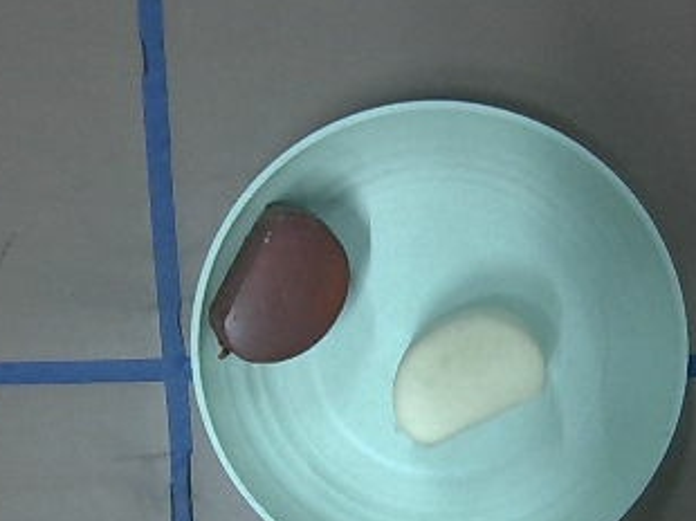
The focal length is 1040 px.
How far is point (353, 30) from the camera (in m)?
0.417
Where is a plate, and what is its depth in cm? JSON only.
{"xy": [461, 205], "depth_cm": 42.5}
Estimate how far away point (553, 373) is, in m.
0.437
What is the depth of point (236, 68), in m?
0.422
